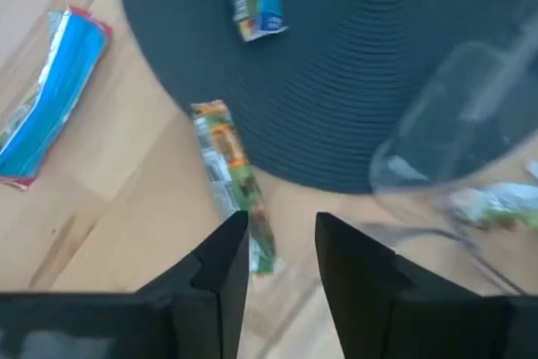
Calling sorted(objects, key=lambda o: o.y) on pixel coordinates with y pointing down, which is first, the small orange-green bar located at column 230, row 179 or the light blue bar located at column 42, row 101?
the light blue bar
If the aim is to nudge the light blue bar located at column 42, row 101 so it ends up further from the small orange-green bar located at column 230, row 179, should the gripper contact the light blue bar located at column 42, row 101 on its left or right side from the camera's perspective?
right
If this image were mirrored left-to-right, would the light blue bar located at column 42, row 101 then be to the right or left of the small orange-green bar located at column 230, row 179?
right
